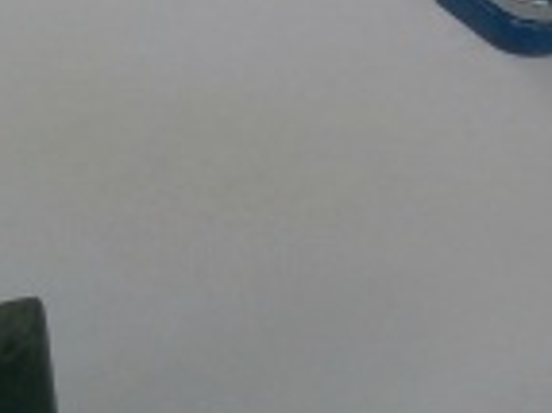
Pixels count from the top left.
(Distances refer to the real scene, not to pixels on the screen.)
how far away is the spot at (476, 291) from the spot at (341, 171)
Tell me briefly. Around 0.054 m, point to point.
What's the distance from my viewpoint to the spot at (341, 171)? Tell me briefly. 0.229 m from the camera.
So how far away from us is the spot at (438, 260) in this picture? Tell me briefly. 0.202 m from the camera.
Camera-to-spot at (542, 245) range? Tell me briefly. That's 0.205 m.
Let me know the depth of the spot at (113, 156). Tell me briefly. Roughly 0.235 m.
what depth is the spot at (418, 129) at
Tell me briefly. 0.243 m, roughly.
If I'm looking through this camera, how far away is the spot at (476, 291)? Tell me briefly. It's roughly 0.194 m from the lens.
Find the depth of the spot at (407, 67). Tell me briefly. Its depth is about 0.267 m.
